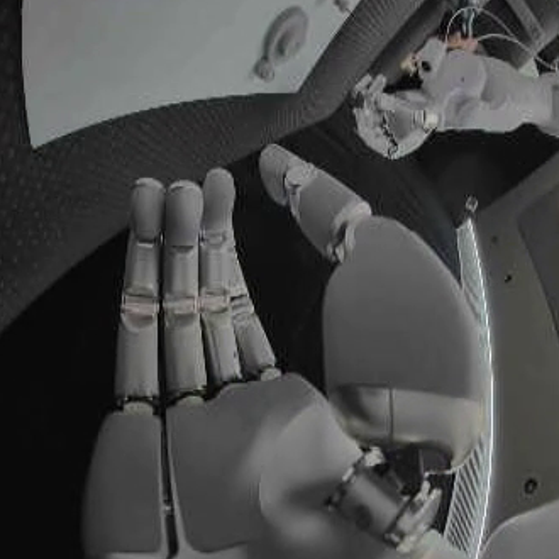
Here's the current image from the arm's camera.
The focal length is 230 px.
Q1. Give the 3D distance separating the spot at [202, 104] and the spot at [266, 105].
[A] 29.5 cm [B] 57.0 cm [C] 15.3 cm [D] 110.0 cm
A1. C

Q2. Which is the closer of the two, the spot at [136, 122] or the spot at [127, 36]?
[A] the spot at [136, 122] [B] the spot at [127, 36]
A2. B

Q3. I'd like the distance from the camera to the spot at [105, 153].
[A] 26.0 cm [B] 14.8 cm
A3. B

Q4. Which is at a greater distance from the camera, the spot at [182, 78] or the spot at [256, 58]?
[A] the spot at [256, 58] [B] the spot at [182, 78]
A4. A

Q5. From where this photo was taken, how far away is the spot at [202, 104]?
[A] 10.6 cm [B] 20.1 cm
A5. B

